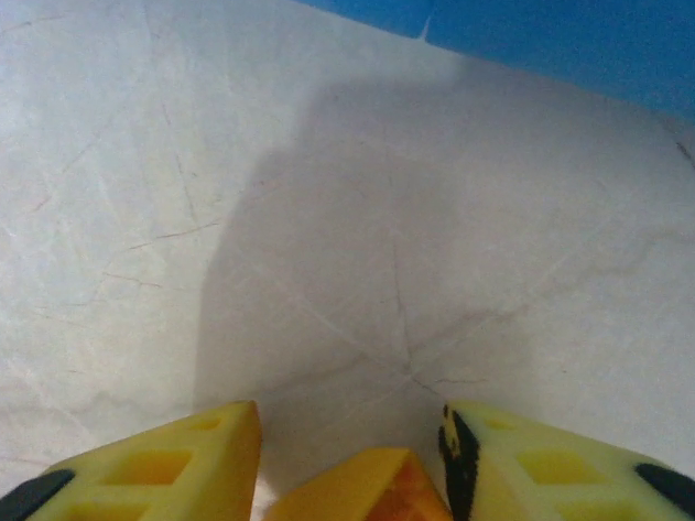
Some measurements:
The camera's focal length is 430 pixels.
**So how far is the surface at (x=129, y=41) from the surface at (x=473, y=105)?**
7.0 centimetres.

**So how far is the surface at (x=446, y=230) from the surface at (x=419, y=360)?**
2.8 centimetres.

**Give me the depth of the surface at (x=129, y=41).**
8.7 centimetres.

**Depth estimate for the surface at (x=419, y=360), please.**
9.1 centimetres.

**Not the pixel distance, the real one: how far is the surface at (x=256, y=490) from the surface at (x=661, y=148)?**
11.0 centimetres.

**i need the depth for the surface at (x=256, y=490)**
9.7 centimetres.

